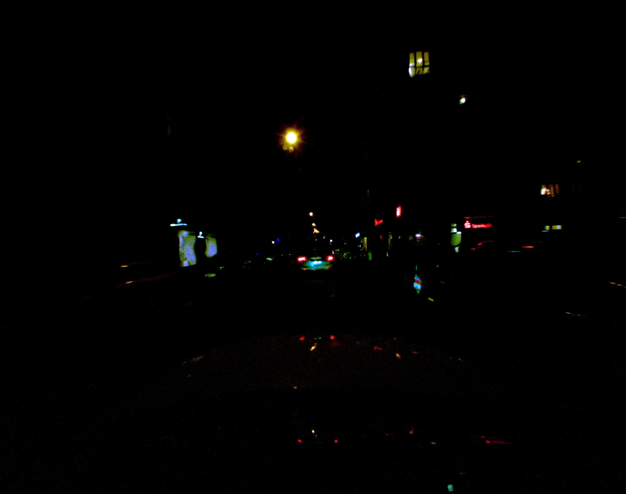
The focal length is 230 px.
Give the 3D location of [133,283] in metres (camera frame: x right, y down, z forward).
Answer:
(-4.46, 0.90, 5.69)

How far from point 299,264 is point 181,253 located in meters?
10.6

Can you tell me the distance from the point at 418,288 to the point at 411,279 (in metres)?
0.24

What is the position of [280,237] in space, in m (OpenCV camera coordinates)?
(-8.82, -1.81, 55.45)

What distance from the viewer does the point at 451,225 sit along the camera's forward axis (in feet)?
82.2

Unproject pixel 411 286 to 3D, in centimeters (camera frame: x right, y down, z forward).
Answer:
(211, 90, 527)

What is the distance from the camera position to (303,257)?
11.8 m

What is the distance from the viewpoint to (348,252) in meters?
26.3

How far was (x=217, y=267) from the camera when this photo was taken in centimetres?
1168

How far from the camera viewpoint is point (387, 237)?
30.3 metres

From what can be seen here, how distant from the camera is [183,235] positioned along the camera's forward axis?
17.3 meters

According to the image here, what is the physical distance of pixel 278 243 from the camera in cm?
5189

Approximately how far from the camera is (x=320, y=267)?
1174 cm

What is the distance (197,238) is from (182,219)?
11.4ft

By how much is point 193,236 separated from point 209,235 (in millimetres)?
3369

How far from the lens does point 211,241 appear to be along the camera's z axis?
21012 millimetres

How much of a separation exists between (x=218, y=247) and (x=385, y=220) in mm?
16552
